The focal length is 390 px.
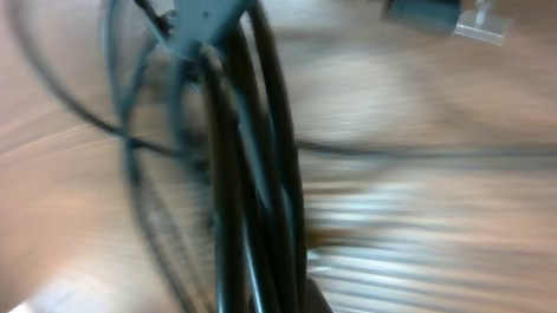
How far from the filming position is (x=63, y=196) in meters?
0.31

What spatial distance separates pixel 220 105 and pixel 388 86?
6.1 cm

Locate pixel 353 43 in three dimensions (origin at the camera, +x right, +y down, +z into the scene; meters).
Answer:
(0.023, -0.035, 0.117)

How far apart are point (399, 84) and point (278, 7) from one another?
0.152 ft

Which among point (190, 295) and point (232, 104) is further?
point (190, 295)

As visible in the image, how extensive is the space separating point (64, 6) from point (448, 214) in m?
0.19

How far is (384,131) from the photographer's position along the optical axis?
5.00 inches

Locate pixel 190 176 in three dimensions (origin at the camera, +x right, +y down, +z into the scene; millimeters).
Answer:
(-45, 10, 200)

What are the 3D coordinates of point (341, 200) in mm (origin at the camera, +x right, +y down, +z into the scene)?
(25, 17, 153)

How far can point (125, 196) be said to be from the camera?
251mm

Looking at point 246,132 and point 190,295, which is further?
point 190,295

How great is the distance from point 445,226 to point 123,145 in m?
0.17

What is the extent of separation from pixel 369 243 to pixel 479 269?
0.04 metres

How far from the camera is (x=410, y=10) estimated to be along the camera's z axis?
4.02 inches

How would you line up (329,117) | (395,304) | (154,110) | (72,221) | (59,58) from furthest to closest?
(72,221) > (59,58) > (154,110) > (395,304) > (329,117)

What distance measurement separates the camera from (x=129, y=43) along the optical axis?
17.3 centimetres

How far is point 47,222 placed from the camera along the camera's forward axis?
0.36m

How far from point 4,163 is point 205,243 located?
23.4 centimetres

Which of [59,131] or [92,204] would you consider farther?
[92,204]

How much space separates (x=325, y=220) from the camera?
0.16 metres

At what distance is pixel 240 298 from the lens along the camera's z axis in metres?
0.06

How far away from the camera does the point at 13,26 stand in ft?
0.72

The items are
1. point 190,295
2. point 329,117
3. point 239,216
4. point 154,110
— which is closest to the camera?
point 239,216
